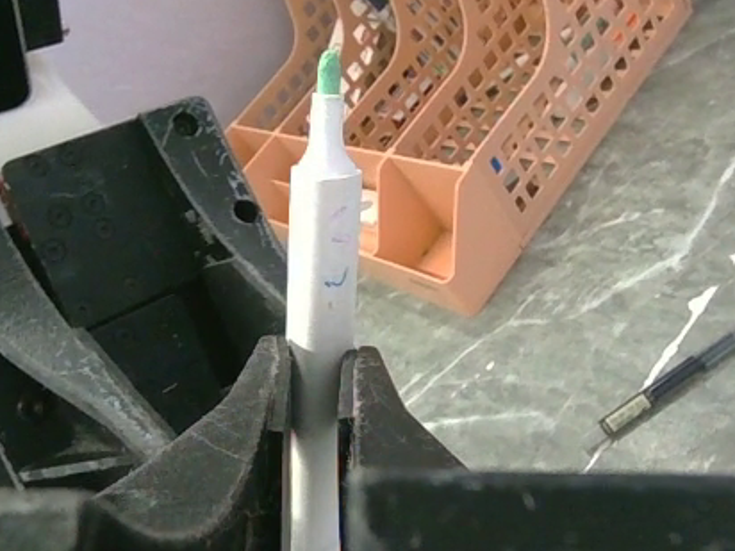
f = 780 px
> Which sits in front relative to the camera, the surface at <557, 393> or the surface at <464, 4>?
surface at <557, 393>
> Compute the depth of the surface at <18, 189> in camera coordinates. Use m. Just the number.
0.204
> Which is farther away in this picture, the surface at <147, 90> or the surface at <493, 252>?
surface at <147, 90>
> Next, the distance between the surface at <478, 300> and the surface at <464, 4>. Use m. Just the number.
0.225
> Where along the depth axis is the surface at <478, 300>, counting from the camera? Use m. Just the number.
0.548
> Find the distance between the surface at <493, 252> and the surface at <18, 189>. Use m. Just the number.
0.385
